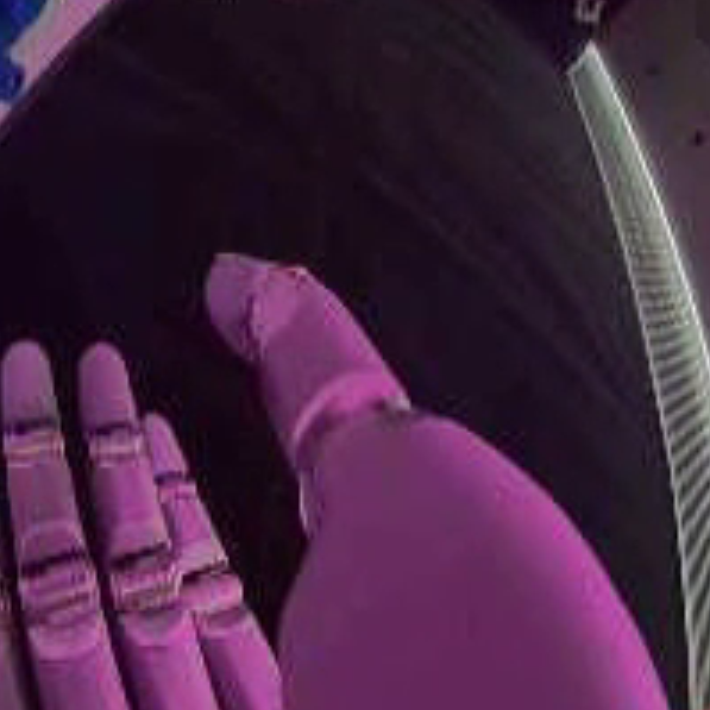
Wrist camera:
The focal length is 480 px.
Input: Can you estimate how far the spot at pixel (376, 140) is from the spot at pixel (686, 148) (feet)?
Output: 5.4
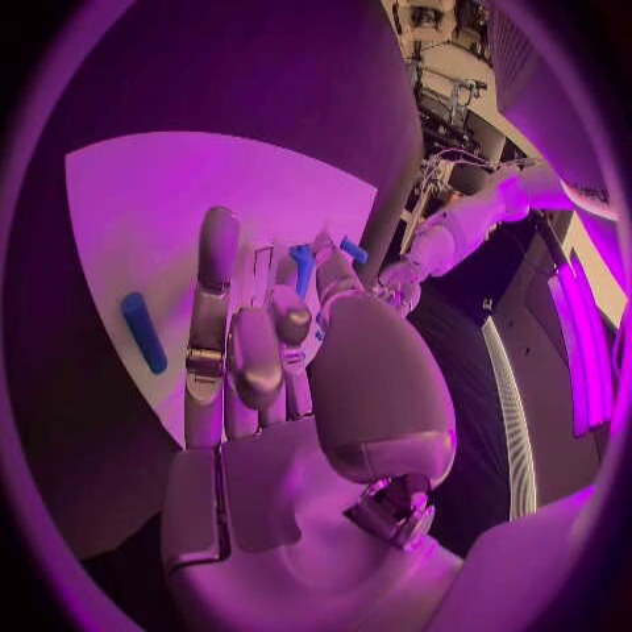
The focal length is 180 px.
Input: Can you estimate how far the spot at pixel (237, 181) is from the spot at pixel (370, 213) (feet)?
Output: 1.0
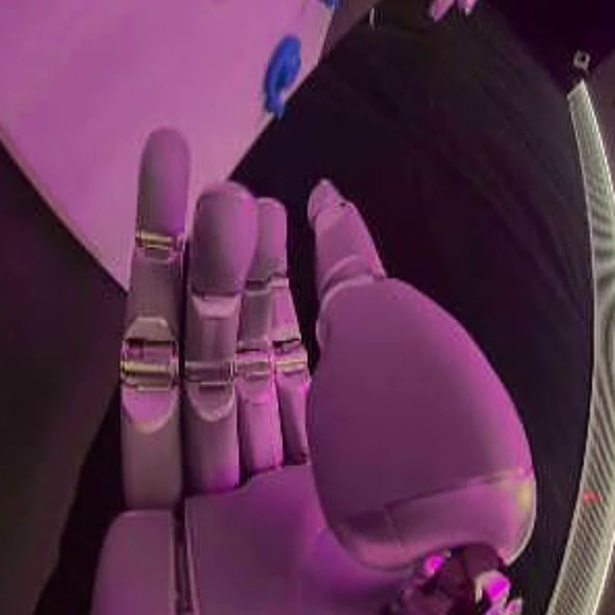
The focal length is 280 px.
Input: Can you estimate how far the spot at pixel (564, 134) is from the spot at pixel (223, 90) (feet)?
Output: 8.5
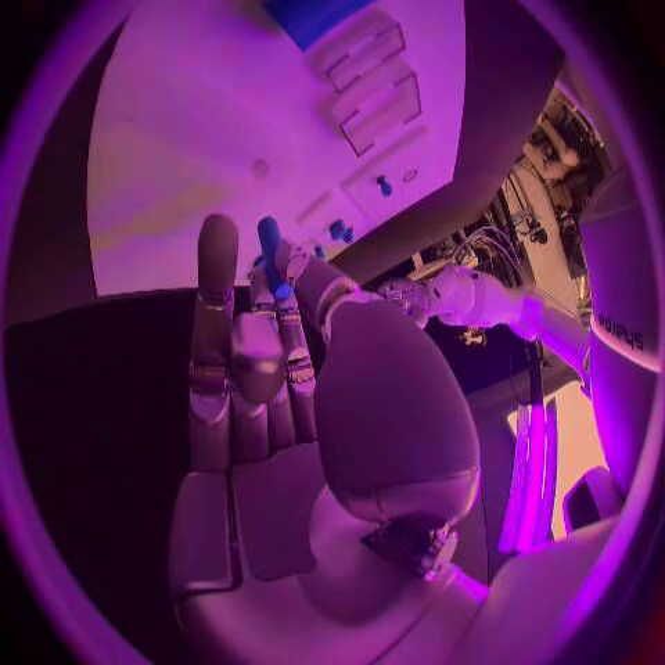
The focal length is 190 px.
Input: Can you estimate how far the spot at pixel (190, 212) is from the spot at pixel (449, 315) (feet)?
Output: 1.6
